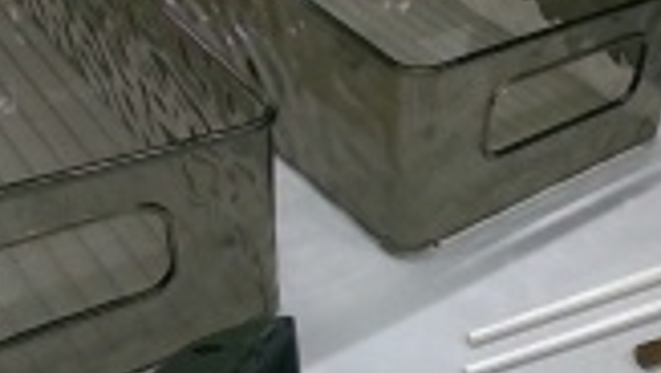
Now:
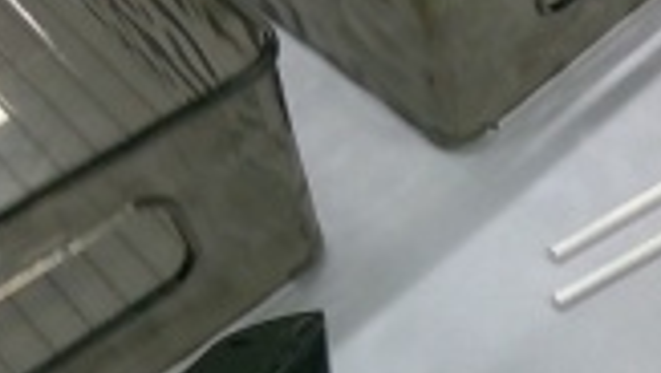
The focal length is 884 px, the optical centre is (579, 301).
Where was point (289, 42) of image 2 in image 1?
[282, 162]
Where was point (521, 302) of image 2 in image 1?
[436, 371]
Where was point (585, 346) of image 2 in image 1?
out of view
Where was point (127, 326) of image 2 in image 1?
[105, 319]
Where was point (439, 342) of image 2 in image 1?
out of view
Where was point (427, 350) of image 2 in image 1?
out of view
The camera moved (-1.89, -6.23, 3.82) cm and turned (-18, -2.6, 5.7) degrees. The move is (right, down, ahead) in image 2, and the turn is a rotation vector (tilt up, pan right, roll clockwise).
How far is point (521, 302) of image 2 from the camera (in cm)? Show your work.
In image 1: (436, 371)
Lens distortion: small
Corrected for the turn = (436, 371) rotated by (18, 2.6, -5.7) degrees = (468, 102)
Disparity in y = 102 - 302 = -200 px
Pixels from centre = 102 - 301 = -199 px
Depth = (focal length * move down - pixels from centre * move ahead) / disparity = (884 * (-6.23) - (-199) * 3.82) / (-200) = (-5507.32 - (-760.18)) / (-200) = -4747.14 / (-200) = 23.7 cm
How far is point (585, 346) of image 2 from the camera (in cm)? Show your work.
In image 1: out of view, so can't triangulate
Depth ≈ 23.4 cm
